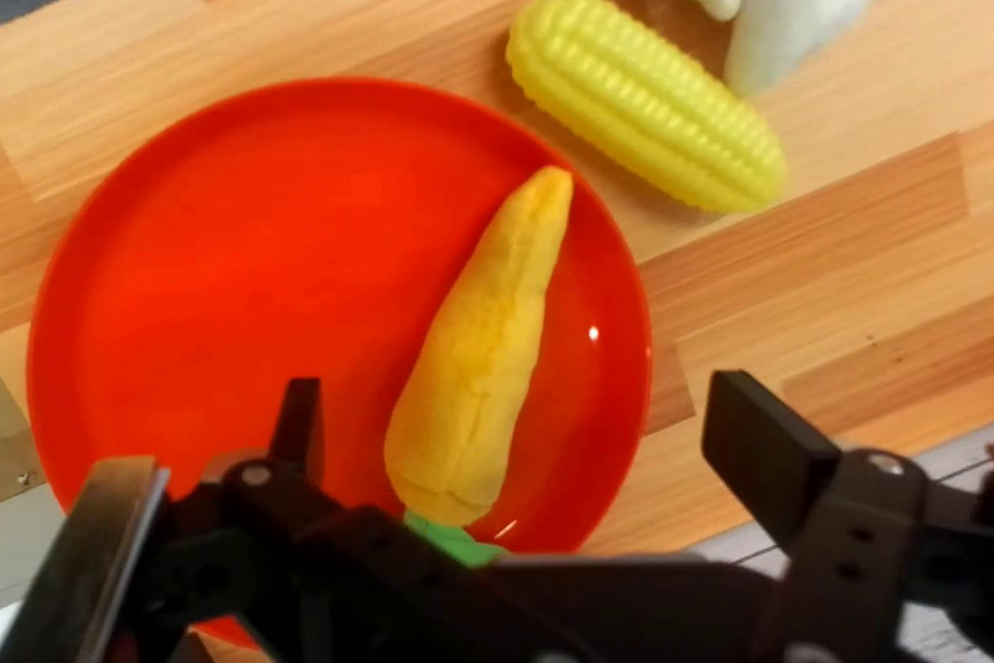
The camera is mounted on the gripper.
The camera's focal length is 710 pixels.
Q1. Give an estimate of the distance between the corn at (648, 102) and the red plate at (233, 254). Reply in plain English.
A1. Straight-line distance, the corn at (648, 102) to the red plate at (233, 254): 0.129 meters.

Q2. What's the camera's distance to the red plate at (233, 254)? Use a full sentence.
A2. Measured from the camera, the red plate at (233, 254) is 0.220 meters away.

